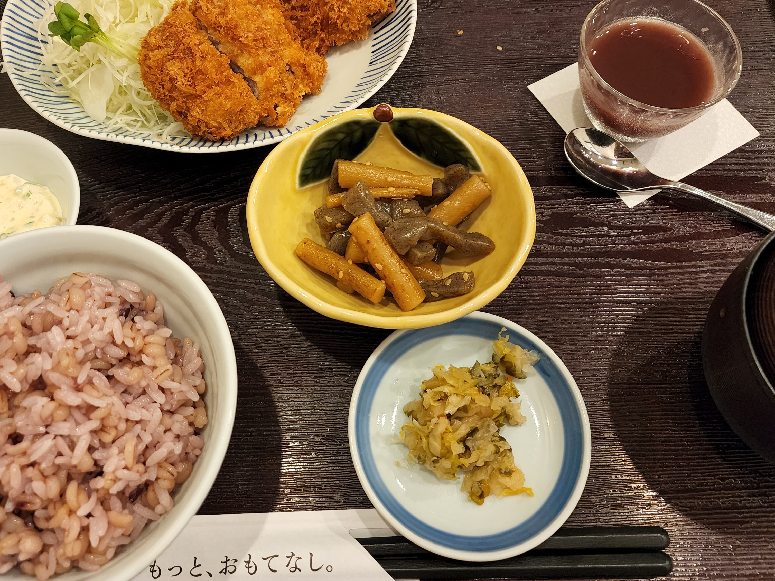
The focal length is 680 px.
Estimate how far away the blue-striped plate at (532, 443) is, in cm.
26.8
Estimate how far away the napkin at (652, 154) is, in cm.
34.4
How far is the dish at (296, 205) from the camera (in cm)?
29.5
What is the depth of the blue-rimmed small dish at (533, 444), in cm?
26.8
